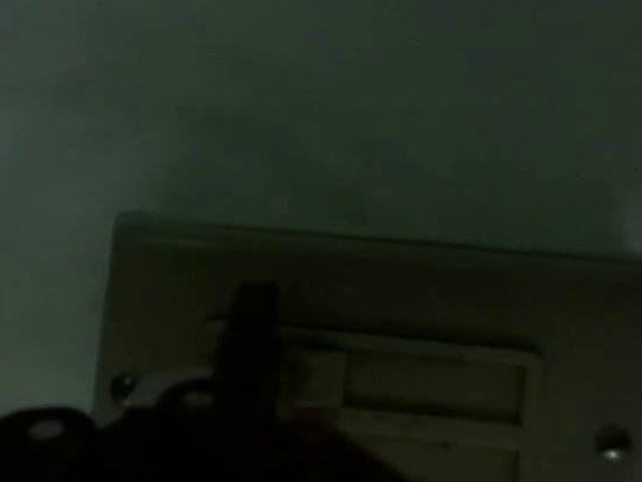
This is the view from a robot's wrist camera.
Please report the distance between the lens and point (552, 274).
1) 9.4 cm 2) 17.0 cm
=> 2
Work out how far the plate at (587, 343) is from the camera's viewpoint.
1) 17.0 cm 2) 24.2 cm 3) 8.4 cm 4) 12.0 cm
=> 1
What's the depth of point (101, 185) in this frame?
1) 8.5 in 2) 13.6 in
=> 1
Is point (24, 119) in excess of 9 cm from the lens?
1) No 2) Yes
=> 2
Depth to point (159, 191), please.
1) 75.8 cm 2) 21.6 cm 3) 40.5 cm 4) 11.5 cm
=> 2
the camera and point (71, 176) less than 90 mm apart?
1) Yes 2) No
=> 2
